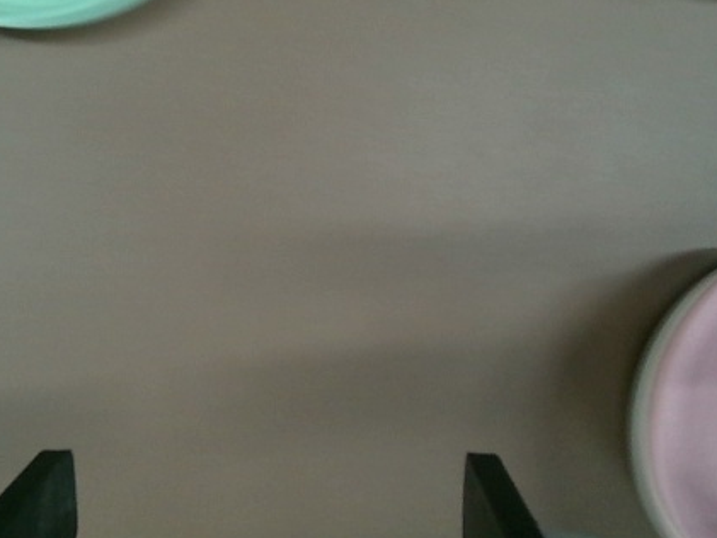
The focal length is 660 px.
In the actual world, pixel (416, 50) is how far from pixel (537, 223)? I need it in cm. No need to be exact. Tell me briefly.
The segment joining pixel (416, 50) and pixel (537, 223) has a length of 11 centimetres.

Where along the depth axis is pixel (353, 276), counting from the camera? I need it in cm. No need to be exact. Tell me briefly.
The depth of pixel (353, 276) is 34 centimetres.

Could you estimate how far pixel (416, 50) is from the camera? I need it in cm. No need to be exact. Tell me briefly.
The distance from the camera to pixel (416, 50) is 34 centimetres.

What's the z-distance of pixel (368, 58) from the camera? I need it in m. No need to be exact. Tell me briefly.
In this image, the depth of pixel (368, 58) is roughly 0.34 metres.

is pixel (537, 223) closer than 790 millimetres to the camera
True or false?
true

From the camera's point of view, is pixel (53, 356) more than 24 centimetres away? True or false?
true

